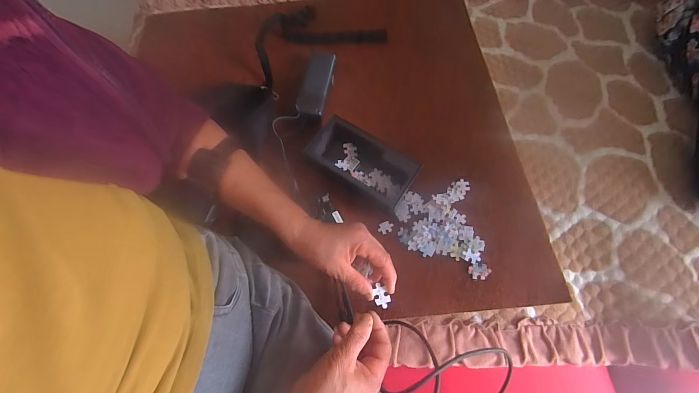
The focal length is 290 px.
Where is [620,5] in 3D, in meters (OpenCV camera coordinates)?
(0.645, -0.455, 0.700)

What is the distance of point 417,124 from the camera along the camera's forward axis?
1.956ft

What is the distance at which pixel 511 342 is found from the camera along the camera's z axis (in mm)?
418

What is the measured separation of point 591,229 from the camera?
49.3 centimetres

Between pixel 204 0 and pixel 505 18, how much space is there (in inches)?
27.86

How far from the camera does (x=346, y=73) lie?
2.088 feet

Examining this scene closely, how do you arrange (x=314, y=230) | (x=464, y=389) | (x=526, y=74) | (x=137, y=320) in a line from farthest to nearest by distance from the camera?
(x=526, y=74), (x=464, y=389), (x=314, y=230), (x=137, y=320)

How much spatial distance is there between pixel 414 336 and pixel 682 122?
0.647 metres

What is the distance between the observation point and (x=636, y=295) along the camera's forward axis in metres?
0.443

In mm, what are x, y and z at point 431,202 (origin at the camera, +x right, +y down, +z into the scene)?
(140, 9, 502)

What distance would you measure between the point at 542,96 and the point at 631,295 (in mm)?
384

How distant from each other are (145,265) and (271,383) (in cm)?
21.6

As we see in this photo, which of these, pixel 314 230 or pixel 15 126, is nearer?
pixel 15 126

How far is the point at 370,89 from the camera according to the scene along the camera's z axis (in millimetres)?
634

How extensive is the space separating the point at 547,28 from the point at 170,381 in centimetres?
89.8

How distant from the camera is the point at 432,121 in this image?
1.937ft

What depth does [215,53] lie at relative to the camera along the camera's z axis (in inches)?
24.46

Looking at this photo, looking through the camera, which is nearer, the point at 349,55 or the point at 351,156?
the point at 351,156

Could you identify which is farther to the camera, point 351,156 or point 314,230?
point 351,156

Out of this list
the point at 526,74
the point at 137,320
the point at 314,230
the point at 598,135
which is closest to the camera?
the point at 137,320

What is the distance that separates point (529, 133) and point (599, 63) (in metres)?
0.227

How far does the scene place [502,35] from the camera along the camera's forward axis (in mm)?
669

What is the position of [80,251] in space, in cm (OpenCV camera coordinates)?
(-16.4, 3.3, 17.9)
